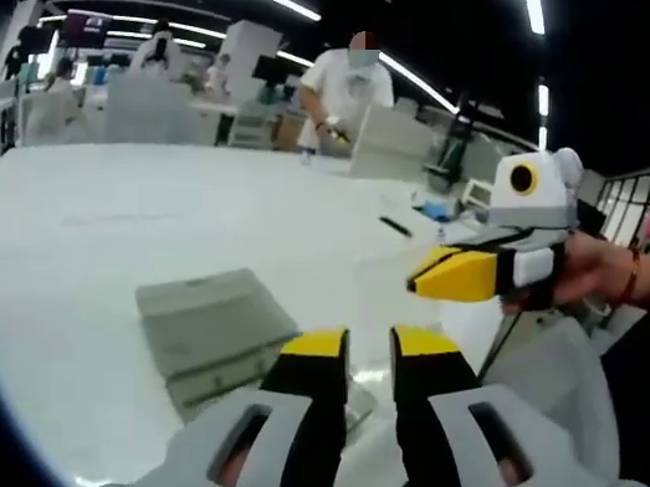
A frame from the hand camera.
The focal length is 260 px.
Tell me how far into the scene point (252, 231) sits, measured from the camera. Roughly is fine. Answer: 21 inches.
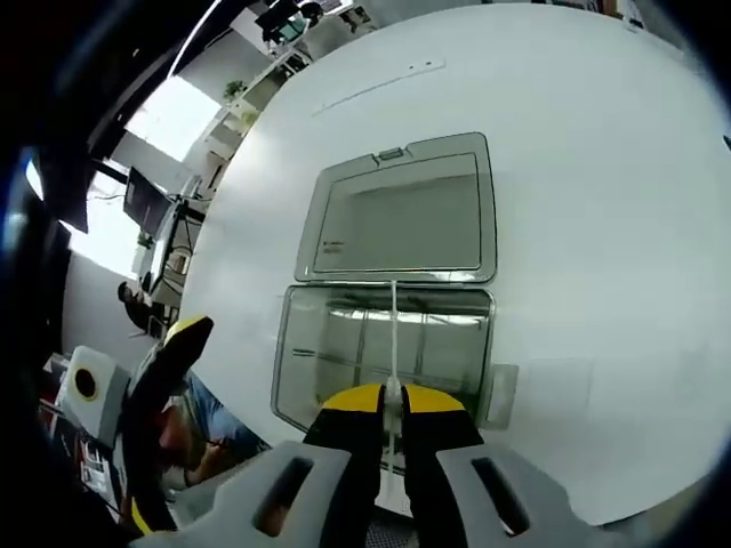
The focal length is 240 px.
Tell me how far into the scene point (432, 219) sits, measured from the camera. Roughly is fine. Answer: 7 inches.
